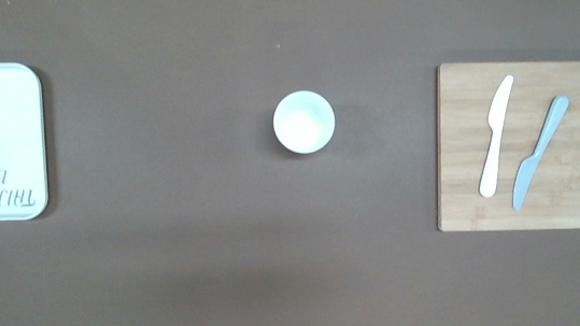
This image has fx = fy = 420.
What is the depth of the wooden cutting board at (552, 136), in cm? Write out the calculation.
Physical size ≈ 23.6 cm
Edge pixels: (552, 63), (554, 229)
Size in the image = sqrt((554 - 552)^2 + (229 - 63)^2) = 166 px
Depth = focal length * physical size / size in the image = 420 * 23.6 / 166 = 59.7 cm
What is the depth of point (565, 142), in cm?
59.1
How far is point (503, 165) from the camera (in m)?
0.592
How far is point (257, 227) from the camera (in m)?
0.607
